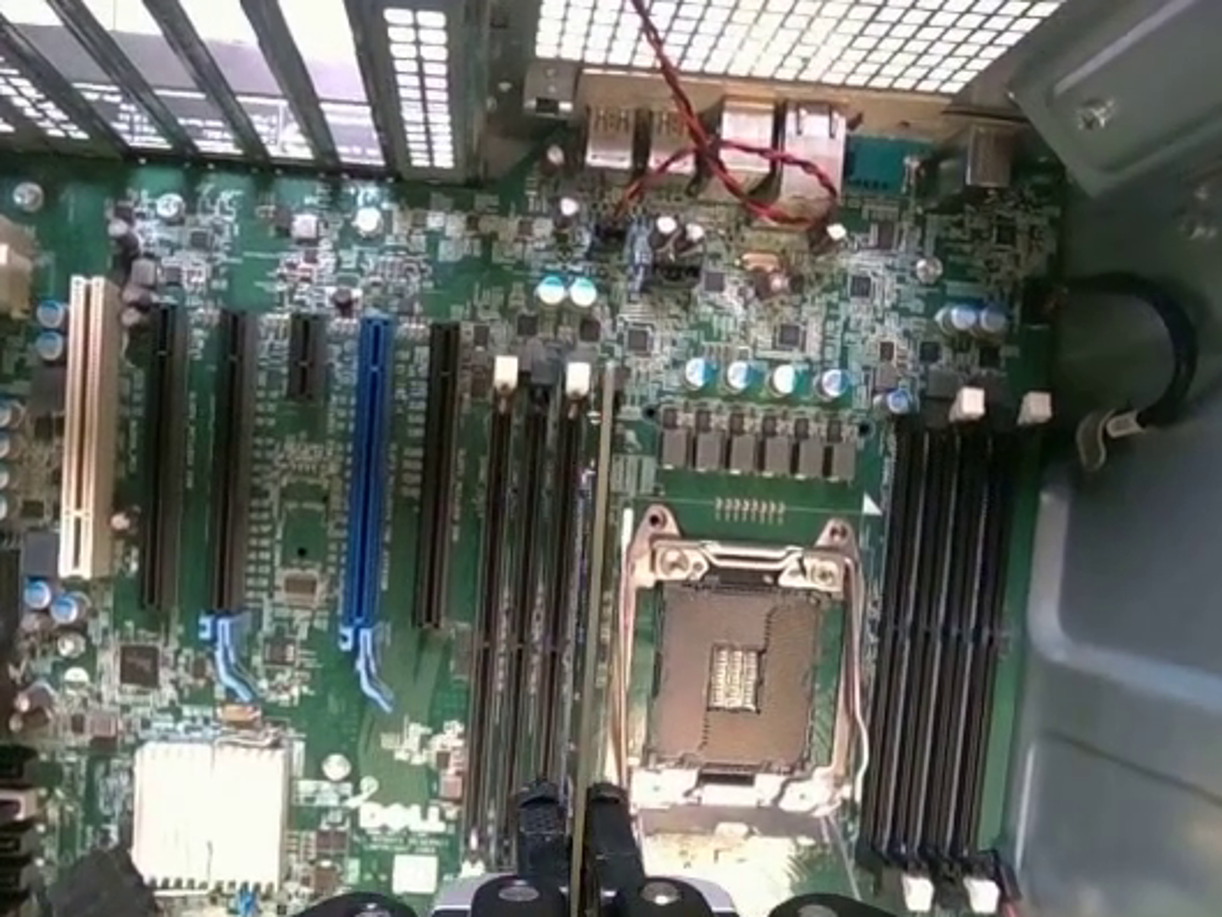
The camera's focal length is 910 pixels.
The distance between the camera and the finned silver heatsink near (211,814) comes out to 10.6 inches.
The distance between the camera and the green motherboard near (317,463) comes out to 10.8 inches.
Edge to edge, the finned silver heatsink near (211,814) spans 1.7 inches.
